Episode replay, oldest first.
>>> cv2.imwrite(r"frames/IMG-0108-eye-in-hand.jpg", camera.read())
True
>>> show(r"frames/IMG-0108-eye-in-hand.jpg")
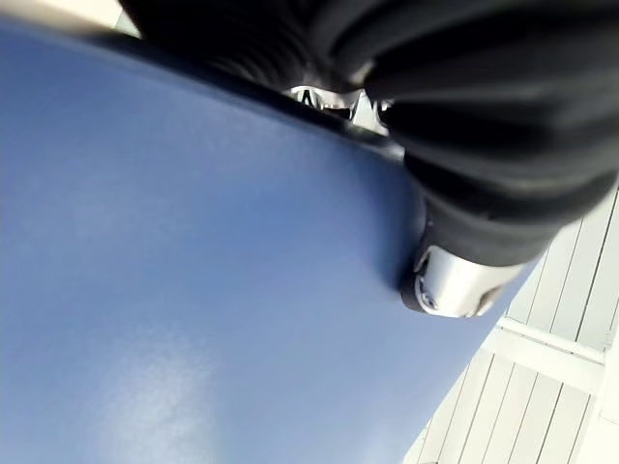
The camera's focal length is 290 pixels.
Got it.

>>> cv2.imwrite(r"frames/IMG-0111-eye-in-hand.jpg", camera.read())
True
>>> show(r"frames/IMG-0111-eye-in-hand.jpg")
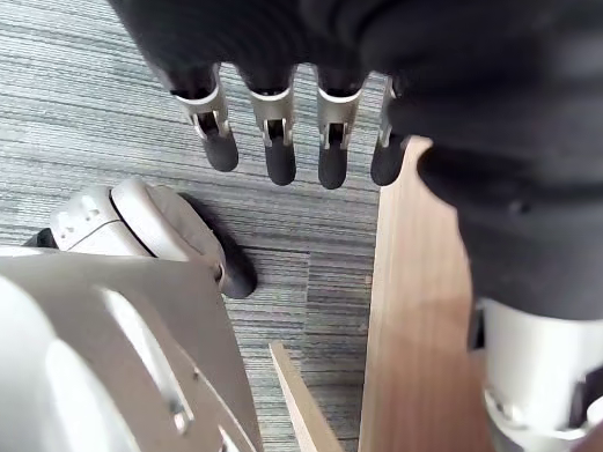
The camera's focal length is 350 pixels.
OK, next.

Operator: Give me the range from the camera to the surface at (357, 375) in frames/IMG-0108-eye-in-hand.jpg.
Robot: 5 in from the camera.
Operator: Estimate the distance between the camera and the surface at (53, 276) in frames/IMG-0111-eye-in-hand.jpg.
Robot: Its depth is about 4 in.
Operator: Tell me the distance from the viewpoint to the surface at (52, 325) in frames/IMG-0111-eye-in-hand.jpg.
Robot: Roughly 3 in.
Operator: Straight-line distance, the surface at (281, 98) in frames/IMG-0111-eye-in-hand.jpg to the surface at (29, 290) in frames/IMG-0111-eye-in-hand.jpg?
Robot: Around 4 in.
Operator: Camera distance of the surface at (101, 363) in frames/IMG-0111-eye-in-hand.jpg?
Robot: About 4 in from the camera.
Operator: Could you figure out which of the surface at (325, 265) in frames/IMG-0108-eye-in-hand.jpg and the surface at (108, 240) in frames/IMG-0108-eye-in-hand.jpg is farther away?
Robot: The surface at (325, 265) in frames/IMG-0108-eye-in-hand.jpg is the farther one.
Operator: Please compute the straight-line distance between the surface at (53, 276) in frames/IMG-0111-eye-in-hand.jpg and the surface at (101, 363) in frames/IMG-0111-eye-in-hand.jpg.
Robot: Approximately 1 in.
